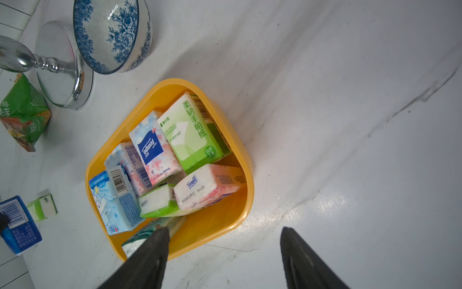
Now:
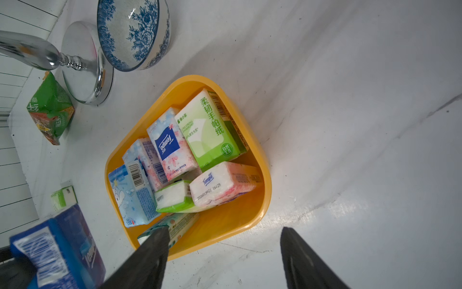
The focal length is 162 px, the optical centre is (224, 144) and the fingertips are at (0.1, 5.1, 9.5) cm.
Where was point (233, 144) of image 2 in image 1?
[217, 146]
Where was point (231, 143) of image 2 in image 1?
[214, 145]
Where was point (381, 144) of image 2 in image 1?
[354, 143]
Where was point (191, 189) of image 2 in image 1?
[175, 192]
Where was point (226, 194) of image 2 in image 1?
[210, 196]
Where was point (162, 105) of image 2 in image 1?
[144, 108]
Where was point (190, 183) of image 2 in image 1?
[174, 186]
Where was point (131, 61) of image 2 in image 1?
[111, 63]
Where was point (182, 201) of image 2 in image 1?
[167, 205]
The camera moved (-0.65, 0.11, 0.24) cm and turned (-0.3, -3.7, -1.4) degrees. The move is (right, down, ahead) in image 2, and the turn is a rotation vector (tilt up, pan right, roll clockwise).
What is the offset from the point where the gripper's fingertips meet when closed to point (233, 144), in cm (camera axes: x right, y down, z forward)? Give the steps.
Match in image 1: (217, 146)
Lens distortion: small
Corrected for the turn = (217, 146) rotated by (0.3, 3.7, 1.4) degrees = (227, 145)
Disparity in x = 227 - 233 = -6 px, too small to triangulate
Estimated depth ≈ 16.4 cm
Right of the camera = (x - centre x) × depth / focal length = (233 - 224) × 16.4 / 162 = 0.9 cm
Down from the camera = (y - centre y) × depth / focal length = (144 - 144) × 16.4 / 162 = 0.0 cm
Offset = (right, down, depth) - fingertips = (0.9, 0.0, 16.4) - (0.1, 5.1, 9.5) = (0.8, -5.1, 6.9) cm
Between the fingers? no
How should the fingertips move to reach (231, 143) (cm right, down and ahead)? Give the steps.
Match in image 1: (214, 145)
Lens distortion: small
Corrected for the turn = (214, 145) rotated by (0.3, 3.7, 1.4) degrees = (224, 144)
Disparity in x = 224 - 231 = -7 px, too small to triangulate
Estimated depth ≈ 16.4 cm
Right of the camera = (x - centre x) × depth / focal length = (231 - 224) × 16.4 / 162 = 0.7 cm
Down from the camera = (y - centre y) × depth / focal length = (143 - 144) × 16.4 / 162 = -0.1 cm
Offset = (right, down, depth) - fingertips = (0.7, -0.1, 16.4) - (0.1, 5.1, 9.5) = (0.6, -5.2, 6.9) cm
Between the fingers? no
